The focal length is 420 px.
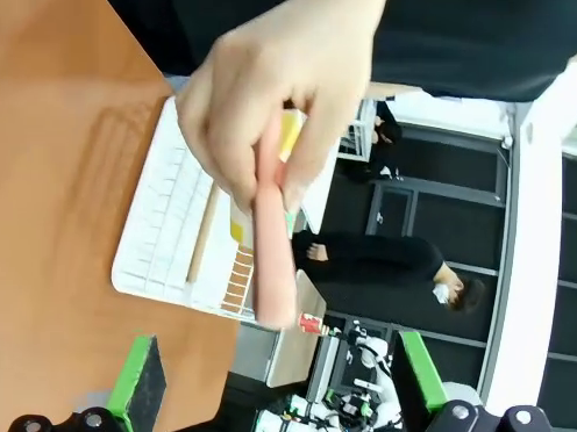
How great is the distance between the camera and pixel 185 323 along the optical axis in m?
0.81

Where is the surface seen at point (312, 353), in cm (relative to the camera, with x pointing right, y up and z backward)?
(17.2, -96.6, -285.7)

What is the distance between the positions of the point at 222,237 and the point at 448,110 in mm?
5070

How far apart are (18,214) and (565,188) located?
585.7 centimetres

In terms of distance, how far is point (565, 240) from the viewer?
4.53 meters

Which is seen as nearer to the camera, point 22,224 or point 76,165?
point 22,224

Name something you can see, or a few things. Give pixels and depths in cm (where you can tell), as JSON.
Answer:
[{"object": "pink-handled roller", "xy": [271, 250]}, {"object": "white dish rack", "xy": [175, 232], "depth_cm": 71.2}, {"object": "table", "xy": [6, 174], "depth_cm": 35.7}]

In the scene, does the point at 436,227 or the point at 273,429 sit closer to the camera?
the point at 273,429

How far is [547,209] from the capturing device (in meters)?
4.57

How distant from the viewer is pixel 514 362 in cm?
416.6

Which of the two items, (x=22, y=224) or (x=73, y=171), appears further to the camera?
(x=73, y=171)

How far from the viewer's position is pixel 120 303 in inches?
23.21

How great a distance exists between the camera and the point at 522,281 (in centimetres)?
440.1

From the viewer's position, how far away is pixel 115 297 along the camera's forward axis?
0.57 metres

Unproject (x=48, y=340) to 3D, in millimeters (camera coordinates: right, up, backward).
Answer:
(-293, -152, -443)

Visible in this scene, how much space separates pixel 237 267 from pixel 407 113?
191.38 inches

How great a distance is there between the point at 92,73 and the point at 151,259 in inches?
12.42

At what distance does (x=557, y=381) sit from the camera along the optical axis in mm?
4089
